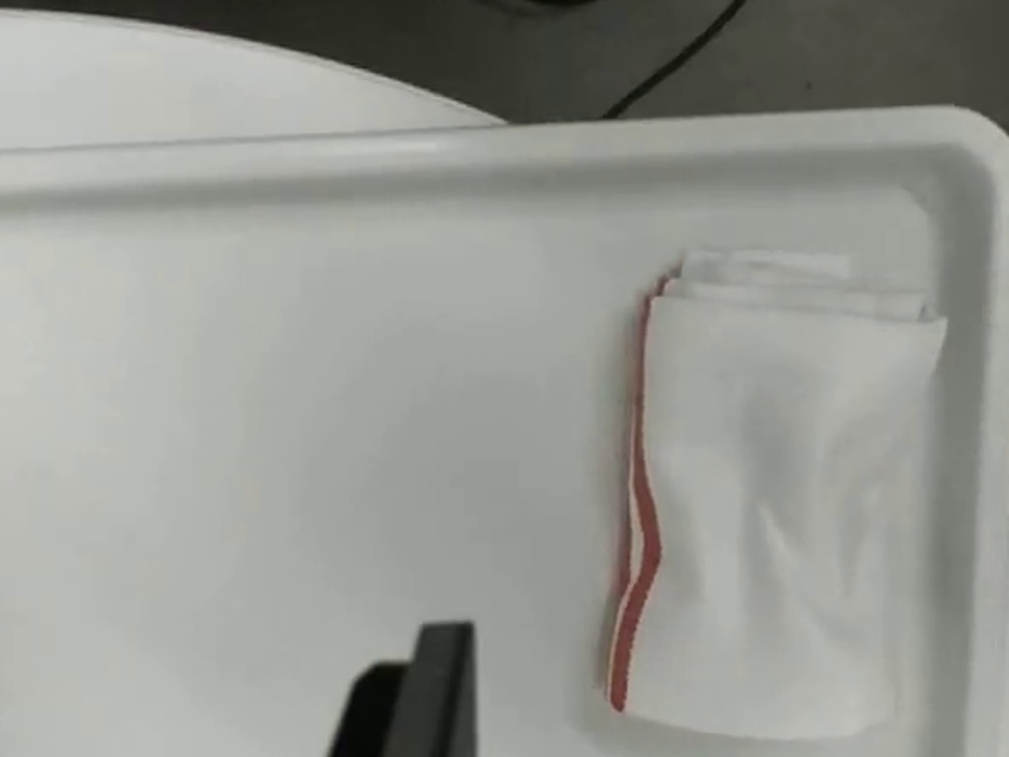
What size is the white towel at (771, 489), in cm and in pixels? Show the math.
Real size ≈ 16.6 cm
Opposite edges: (740, 736), (802, 256)
Size in the image = √((802 − 740)² + (736 − 256)²) = 484 px
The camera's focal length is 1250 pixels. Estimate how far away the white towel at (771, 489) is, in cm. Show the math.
Depth = focal length × real size ÷ size in the image = 1250 × 16.6 ÷ 484 = 42.9 cm
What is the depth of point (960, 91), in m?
1.26
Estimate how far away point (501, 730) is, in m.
0.46
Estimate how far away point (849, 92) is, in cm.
125.2
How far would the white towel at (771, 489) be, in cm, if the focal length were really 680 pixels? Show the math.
Depth = focal length × real size ÷ size in the image = 680 × 16.6 ÷ 484 = 23.3 cm
